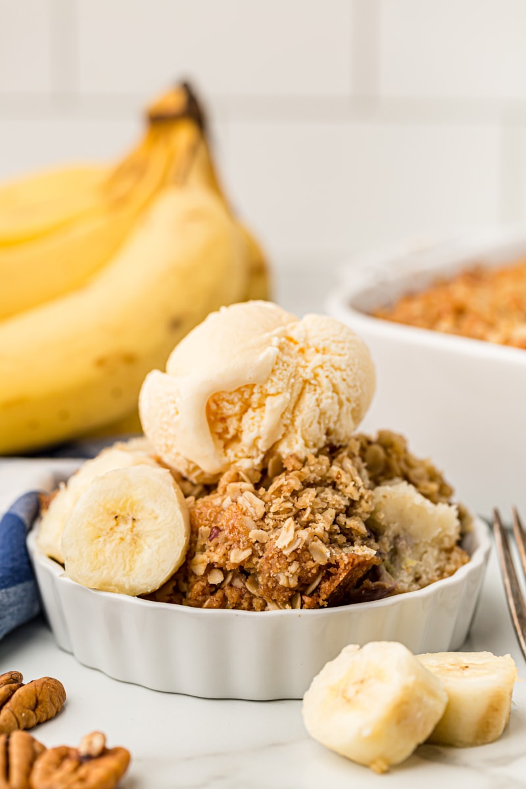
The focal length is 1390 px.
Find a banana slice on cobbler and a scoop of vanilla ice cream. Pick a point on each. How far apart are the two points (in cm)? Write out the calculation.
Banana slice on cobbler: at (127, 531), depth: about 36.3 cm
Scoop of vanilla ice cream: at (256, 390), depth: about 38.4 cm
Offset across the image: about 5.0 cm
Depth offset = 38.4 - 36.3 = 2.1 cm
Total distance = sqrt(offset across the image^2 + depth offset^2) = sqrt(5.0^2 + 2.1^2) = 5.4 cm
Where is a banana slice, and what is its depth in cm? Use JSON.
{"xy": [373, 705], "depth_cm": 32.1}
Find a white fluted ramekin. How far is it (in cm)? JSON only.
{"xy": [248, 636], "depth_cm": 35.8}
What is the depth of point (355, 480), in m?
0.375
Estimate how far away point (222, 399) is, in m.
0.386
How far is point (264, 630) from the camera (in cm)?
35.6
